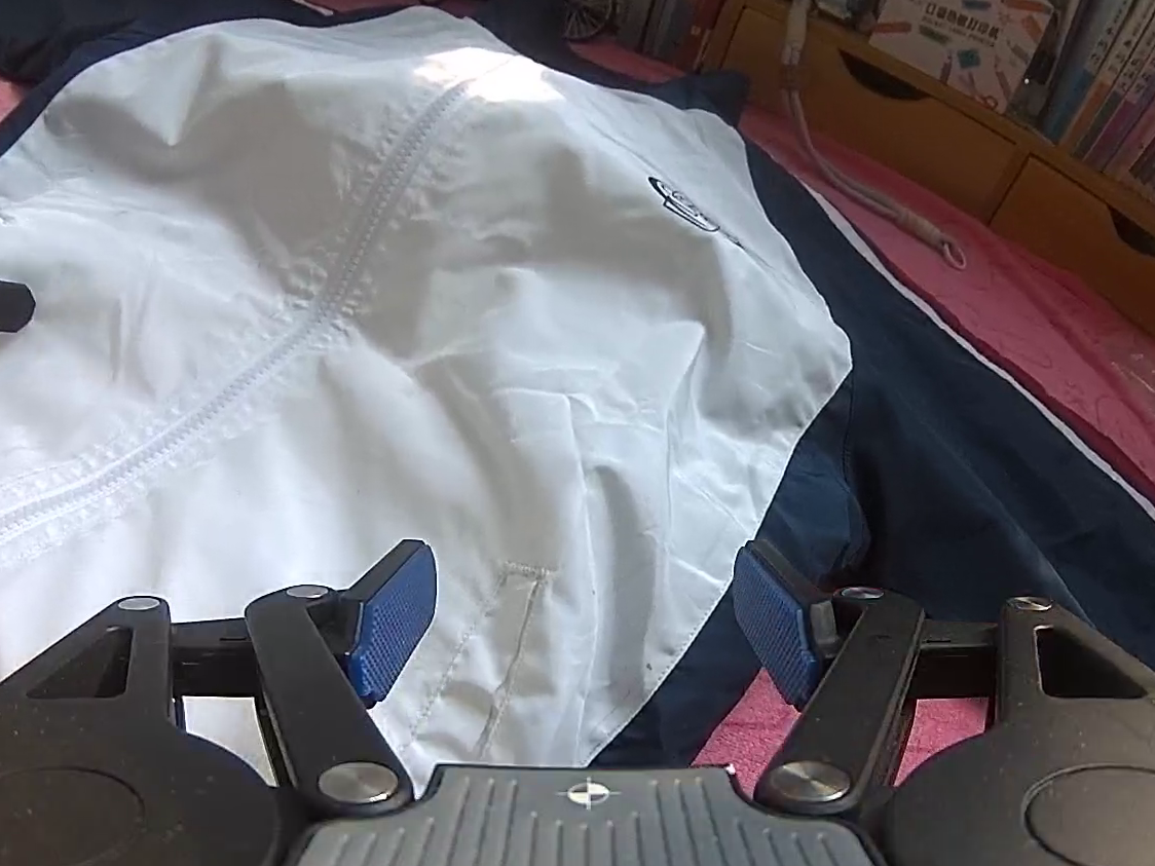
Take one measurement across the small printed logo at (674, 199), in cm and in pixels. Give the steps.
Physical span ≈ 3.2 cm
Edges: (650, 181), (716, 231)
Span in pixels = √((716 − 650)² + (231 − 181)²) = 83 px
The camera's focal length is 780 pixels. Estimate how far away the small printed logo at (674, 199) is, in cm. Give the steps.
Distance from the camera = focal length × physical span / span in pixels = 780 × 3.2 / 83 = 30.1 cm
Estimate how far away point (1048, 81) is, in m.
0.479
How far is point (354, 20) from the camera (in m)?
0.423
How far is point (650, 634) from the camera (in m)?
0.188
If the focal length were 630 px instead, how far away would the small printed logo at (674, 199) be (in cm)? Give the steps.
Distance from the camera = focal length × physical span / span in pixels = 630 × 3.2 / 83 = 24.3 cm
